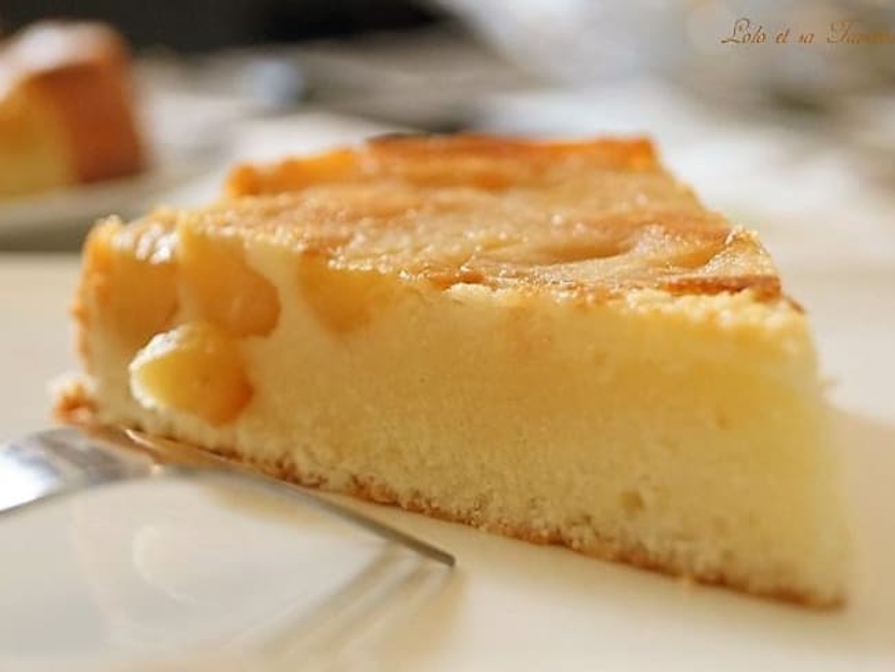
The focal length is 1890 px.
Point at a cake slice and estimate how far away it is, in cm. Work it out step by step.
Location: (486, 351)
Edge pixels: (84, 258), (828, 434)
Span in pixels = √((828 - 84)² + (434 - 258)²) = 765 px
Real span ≈ 9.5 cm
Depth = focal length × real span / span in pixels = 1890 × 9.5 / 765 = 23.5 cm
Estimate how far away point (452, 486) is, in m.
0.23
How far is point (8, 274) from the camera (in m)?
0.31
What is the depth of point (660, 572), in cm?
21.7
